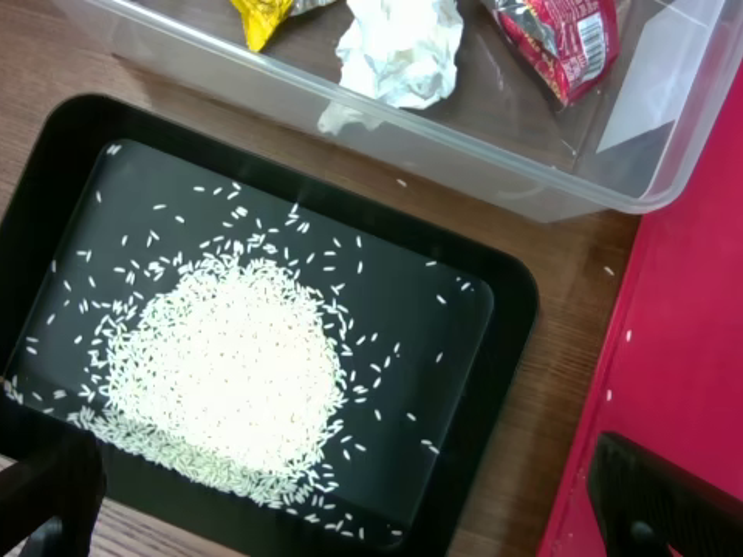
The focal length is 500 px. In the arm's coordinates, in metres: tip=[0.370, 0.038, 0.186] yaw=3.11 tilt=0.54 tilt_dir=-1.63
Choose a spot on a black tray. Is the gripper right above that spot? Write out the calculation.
Black tray: at (403, 486)
Where the gripper would land: (343, 368)
Gap right in the picture: about 0.034 m
Gap up in the picture: about -0.067 m
Picture right, in the arm's axes = (cos(yaw), sin(yaw)) = (cos(3.11), sin(3.11)) = (-1.000, 0.032)
Picture up, in the arm's axes = (-sin(yaw), cos(yaw)) = (-0.032, -1.000)
Move = gap right * picture right + gap up * picture up = 0.034 * (-1.000, 0.032) + (-0.067) * (-0.032, -1.000) = (-0.032, 0.068) m
Goal = tip + move = (0.370, 0.038) + (-0.032, 0.068) = (0.338, 0.106) m
Length of the move = sqrt((-0.032)^2 + 0.068^2) = 0.075 m
Lined up (within 0.02 m)? 0.075 >= 0.02, so no
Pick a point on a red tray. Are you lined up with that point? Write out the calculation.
Red tray: at (719, 384)
Where the gripper would land: (343, 368)
Gap right in the picture: about 0.219 m
Gap up in the picture: about -0.009 m
Picture right, in the arm's axes = (cos(yaw), sin(yaw)) = (cos(3.11), sin(3.11)) = (-1.000, 0.032)
Picture up, in the arm's axes = (-sin(yaw), cos(yaw)) = (-0.032, -1.000)
Move = gap right * picture right + gap up * picture up = 0.219 * (-1.000, 0.032) + (-0.009) * (-0.032, -1.000) = (-0.219, 0.016) m
Goal = tip + move = (0.370, 0.038) + (-0.219, 0.016) = (0.151, 0.054) m
Length of the move = sqrt((-0.219)^2 + 0.016^2) = 0.220 m
Lined up (within 0.02 m)? 0.220 >= 0.02, so no
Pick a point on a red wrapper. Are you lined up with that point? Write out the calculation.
Red wrapper: at (561, 31)
Where the gripper would land: (343, 368)
Gap right in the picture: about 0.108 m
Gap up in the picture: about 0.172 m
Picture right, in the arm's axes = (cos(yaw), sin(yaw)) = (cos(3.11), sin(3.11)) = (-1.000, 0.032)
Picture up, in the arm's axes = (-sin(yaw), cos(yaw)) = (-0.032, -1.000)
Move = gap right * picture right + gap up * picture up = 0.108 * (-1.000, 0.032) + 0.172 * (-0.032, -1.000) = (-0.114, -0.169) m
Goal = tip + move = (0.370, 0.038) + (-0.114, -0.169) = (0.256, -0.131) m
Length of the move = sqrt((-0.114)^2 + (-0.169)^2) = 0.204 m
Lined up (within 0.02 m)? 0.204 >= 0.02, so no
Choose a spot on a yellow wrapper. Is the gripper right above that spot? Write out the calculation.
Yellow wrapper: at (259, 31)
Where the gripper would land: (343, 368)
Gap right in the picture: about -0.050 m
Gap up in the picture: about 0.192 m
Picture right, in the arm's axes = (cos(yaw), sin(yaw)) = (cos(3.11), sin(3.11)) = (-1.000, 0.032)
Picture up, in the arm's axes = (-sin(yaw), cos(yaw)) = (-0.032, -1.000)
Move = gap right * picture right + gap up * picture up = -0.050 * (-1.000, 0.032) + 0.192 * (-0.032, -1.000) = (0.044, -0.194) m
Goal = tip + move = (0.370, 0.038) + (0.044, -0.194) = (0.414, -0.156) m
Length of the move = sqrt(0.044^2 + (-0.194)^2) = 0.199 m
Lined up (within 0.02 m)? 0.199 >= 0.02, so no
